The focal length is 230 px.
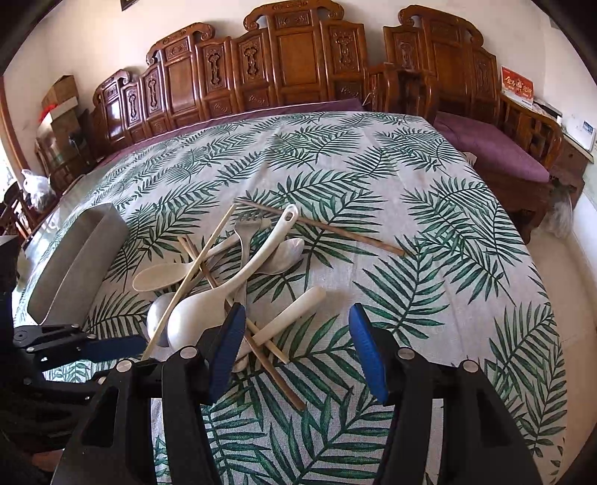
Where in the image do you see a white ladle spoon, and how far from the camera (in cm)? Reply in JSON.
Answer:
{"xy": [202, 317], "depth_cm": 15.2}

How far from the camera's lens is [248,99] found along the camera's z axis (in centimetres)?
102.2

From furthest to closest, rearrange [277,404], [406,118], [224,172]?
[406,118] → [224,172] → [277,404]

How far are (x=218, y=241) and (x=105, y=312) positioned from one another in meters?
0.167

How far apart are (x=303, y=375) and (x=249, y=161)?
326 millimetres

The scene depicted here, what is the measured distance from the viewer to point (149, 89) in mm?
992

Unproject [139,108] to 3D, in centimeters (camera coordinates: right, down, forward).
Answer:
(-108.9, -99.3, 106.8)

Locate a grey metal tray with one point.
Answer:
(75, 269)

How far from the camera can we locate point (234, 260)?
218mm

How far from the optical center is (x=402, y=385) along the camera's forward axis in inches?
2.41

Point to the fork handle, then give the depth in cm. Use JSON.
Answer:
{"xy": [295, 313], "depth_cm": 16.7}

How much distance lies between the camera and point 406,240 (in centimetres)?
20.7

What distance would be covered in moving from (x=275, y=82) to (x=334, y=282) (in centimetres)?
118.9

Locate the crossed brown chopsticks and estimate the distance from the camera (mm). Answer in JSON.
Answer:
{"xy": [269, 365], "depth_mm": 144}

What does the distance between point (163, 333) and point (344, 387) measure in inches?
5.85

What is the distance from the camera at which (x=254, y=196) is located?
0.284 metres

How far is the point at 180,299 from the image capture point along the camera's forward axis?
7.10 inches

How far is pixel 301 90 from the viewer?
96.3 centimetres

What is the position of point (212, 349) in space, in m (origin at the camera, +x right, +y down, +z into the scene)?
(-0.033, 0.038, 0.079)

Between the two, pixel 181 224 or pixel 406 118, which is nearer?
pixel 181 224
